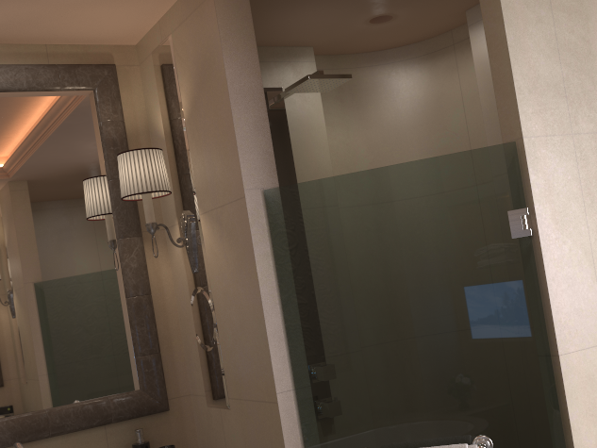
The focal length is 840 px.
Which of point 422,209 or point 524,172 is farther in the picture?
point 422,209

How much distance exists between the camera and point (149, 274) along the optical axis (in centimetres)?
318

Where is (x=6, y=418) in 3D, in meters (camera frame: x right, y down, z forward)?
(-0.99, 0.66, 2.84)

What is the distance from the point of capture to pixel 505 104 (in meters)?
2.44

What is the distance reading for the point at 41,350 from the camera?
9.63 ft

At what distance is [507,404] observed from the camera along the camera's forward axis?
5.46 meters

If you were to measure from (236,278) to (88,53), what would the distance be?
1.11 meters

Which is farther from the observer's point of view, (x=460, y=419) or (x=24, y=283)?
(x=460, y=419)

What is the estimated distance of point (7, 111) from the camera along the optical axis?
9.85 feet

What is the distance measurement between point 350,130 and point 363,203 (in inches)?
81.7

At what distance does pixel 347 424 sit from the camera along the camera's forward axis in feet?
17.1

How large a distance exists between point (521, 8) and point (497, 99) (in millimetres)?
272

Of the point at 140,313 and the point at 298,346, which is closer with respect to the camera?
the point at 140,313

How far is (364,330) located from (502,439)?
45.4 inches

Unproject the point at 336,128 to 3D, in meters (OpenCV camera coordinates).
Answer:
(0.17, -0.43, 3.80)

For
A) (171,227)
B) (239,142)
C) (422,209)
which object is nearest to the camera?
(239,142)

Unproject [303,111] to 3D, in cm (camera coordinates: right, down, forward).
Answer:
(2, -48, 360)

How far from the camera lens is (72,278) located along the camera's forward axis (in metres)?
3.02

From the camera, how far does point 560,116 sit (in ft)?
8.14

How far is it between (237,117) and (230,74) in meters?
0.14

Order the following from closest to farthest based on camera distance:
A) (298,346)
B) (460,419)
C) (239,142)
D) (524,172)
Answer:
1. (524,172)
2. (239,142)
3. (298,346)
4. (460,419)

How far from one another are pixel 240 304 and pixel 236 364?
9.0 inches

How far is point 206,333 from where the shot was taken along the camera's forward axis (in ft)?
9.74
